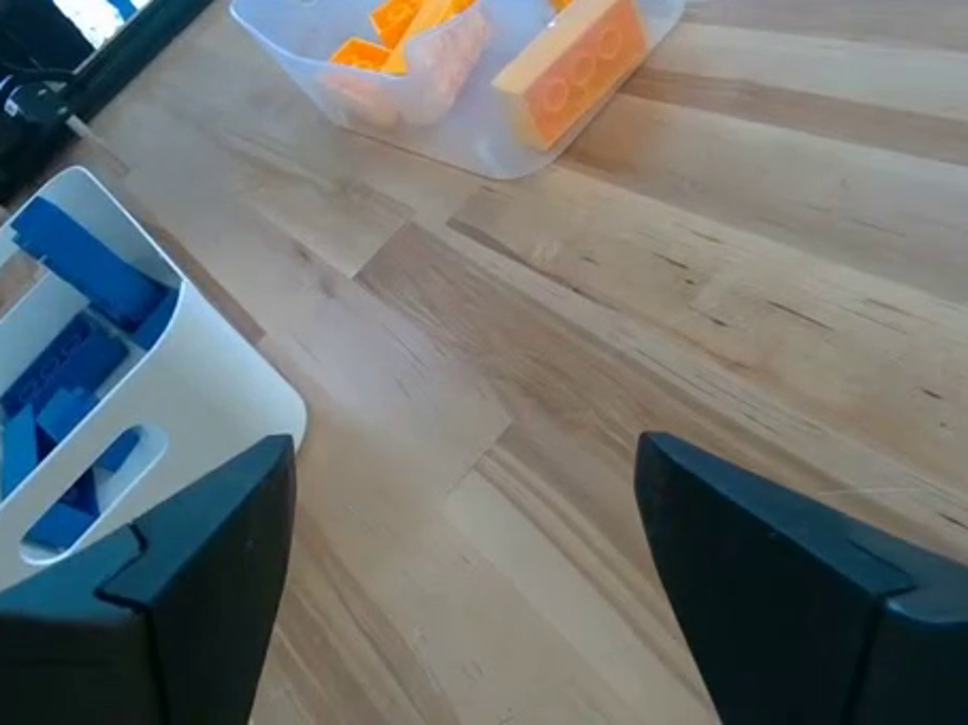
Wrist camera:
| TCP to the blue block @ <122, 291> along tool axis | 22.8 cm |
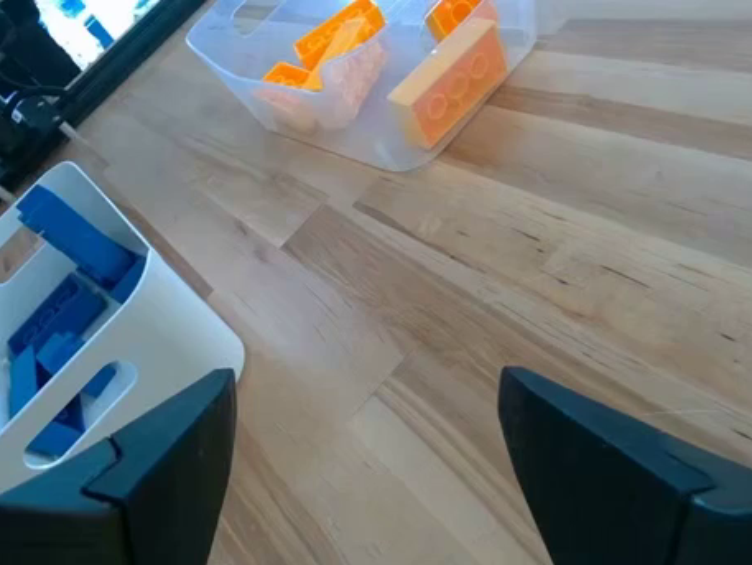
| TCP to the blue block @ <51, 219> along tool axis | 21.4 cm |
